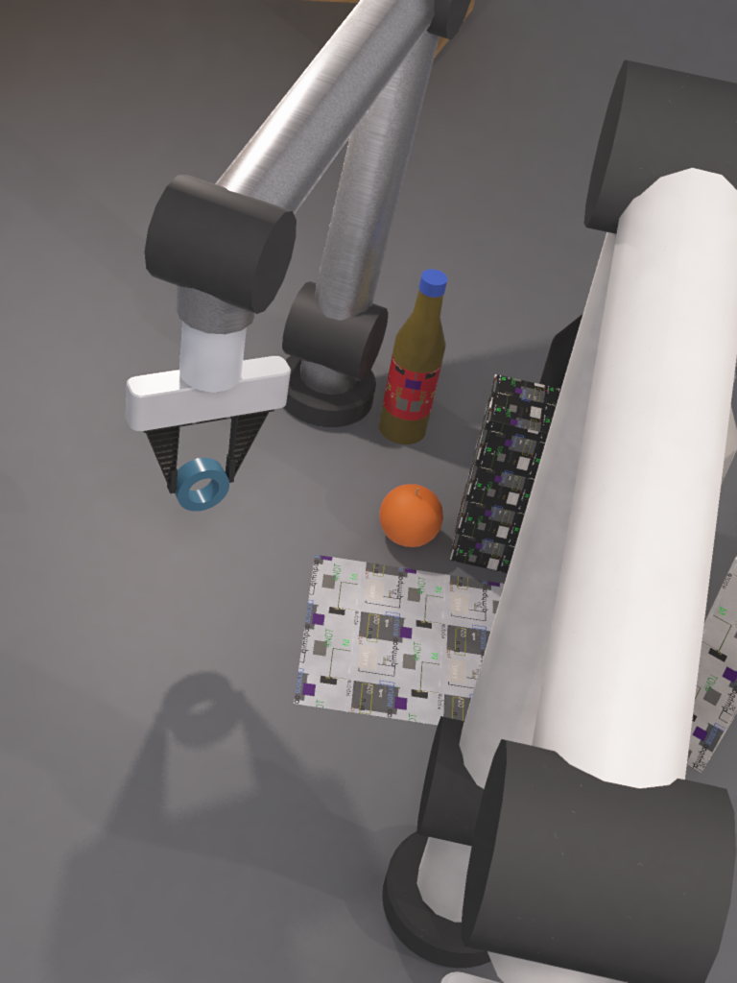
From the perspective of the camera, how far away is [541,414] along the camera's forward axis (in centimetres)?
148.3

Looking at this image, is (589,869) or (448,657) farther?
(448,657)

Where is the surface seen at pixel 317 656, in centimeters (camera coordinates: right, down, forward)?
(-5.4, 17.3, 148.7)

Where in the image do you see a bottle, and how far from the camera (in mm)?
(416, 365), 1656 mm

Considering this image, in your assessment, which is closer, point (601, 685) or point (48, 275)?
point (601, 685)

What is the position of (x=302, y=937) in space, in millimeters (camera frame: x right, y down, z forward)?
(-58, 396, 1258)

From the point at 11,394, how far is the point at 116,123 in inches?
25.50

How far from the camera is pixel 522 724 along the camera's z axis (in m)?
1.073

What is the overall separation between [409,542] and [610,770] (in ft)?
3.065

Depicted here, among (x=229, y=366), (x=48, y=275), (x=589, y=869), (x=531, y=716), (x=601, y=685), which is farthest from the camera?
(x=48, y=275)

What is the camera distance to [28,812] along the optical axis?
1308 millimetres

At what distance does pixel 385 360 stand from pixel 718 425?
113.0 centimetres

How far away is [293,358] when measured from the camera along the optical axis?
5.826ft

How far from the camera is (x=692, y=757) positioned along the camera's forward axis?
1.445m

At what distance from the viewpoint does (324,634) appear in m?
1.510

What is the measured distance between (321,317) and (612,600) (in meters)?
1.022

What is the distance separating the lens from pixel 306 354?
169.5cm

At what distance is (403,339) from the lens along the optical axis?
1.650 meters
